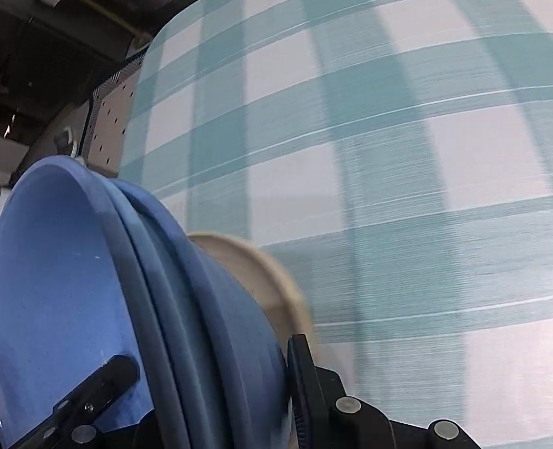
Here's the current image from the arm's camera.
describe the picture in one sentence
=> A black gripper is at the rim of some nested blue bowls, with a beige round dish partly hidden behind them on a teal and white checked cloth.
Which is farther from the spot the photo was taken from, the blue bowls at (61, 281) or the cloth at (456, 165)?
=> the cloth
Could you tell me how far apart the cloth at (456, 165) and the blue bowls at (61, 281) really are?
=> 268 millimeters
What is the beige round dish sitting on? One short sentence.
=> It is on the checked cloth.
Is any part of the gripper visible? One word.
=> Yes
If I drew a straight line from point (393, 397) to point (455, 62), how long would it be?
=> 277 millimeters
